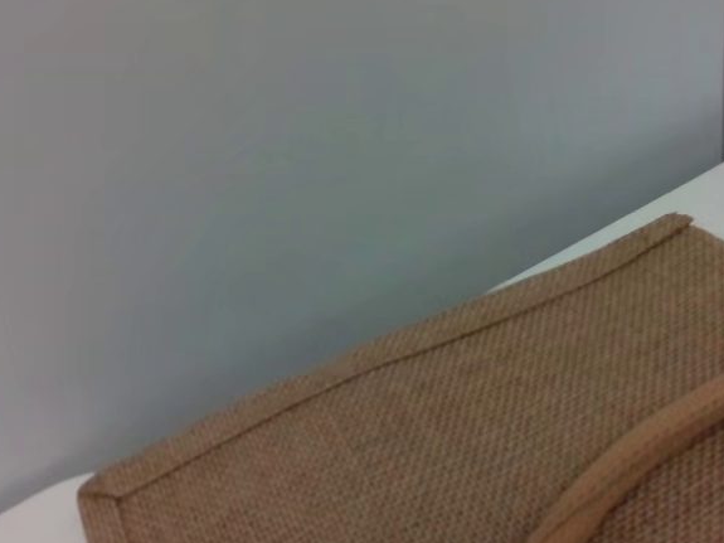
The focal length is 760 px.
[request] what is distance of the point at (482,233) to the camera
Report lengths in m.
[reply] 0.392
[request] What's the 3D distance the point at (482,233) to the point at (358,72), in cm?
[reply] 11.3
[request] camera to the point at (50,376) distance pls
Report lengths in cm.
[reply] 31.1
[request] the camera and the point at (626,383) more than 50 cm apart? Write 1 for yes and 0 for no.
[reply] 0
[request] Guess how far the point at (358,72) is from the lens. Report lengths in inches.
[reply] 12.7
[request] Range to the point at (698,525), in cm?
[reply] 22.7
